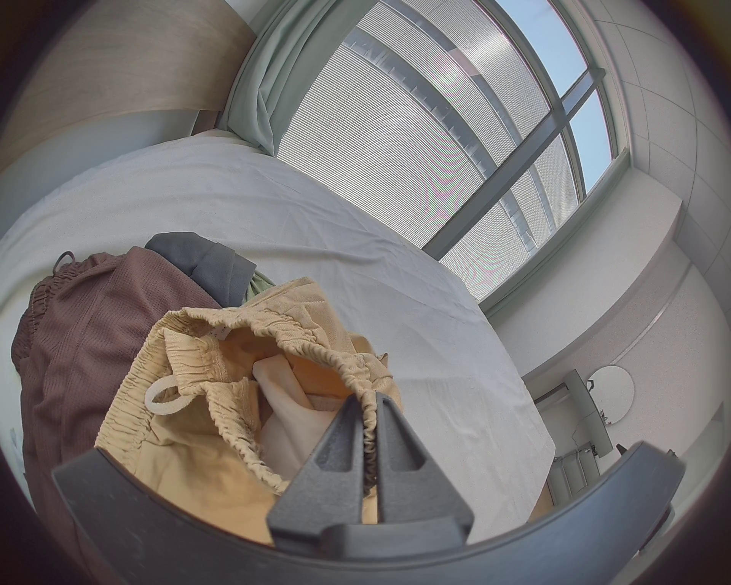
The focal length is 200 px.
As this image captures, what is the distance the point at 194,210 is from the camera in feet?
0.916

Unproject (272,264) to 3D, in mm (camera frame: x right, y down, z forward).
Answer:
(-169, -53, 339)

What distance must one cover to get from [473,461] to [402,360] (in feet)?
0.924

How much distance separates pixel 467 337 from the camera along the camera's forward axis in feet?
2.420

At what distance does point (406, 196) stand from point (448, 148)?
417mm

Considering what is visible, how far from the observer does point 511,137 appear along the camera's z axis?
38.46 inches

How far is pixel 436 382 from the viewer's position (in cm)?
41.1

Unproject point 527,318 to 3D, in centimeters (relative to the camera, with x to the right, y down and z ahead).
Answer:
(164.8, 26.3, 164.9)

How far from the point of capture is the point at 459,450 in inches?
12.21

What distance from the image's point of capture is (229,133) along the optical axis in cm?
61.6

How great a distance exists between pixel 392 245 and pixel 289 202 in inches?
20.46

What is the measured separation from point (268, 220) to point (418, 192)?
3.620 feet

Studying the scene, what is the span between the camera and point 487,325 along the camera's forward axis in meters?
1.178

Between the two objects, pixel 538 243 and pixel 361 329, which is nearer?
pixel 361 329

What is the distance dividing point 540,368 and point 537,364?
105 mm

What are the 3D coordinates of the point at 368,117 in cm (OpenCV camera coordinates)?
(1.8, -91.1, 81.6)

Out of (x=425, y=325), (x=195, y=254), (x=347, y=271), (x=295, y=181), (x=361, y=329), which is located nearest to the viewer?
(x=195, y=254)

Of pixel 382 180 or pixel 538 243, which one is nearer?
pixel 382 180

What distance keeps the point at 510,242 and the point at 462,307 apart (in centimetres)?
109.0

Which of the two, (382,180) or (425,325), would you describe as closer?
(425,325)

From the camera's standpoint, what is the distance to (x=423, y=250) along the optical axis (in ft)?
5.120

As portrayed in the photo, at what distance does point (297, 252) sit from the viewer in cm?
40.3

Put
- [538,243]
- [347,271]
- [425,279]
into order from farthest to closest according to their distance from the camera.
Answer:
1. [538,243]
2. [425,279]
3. [347,271]
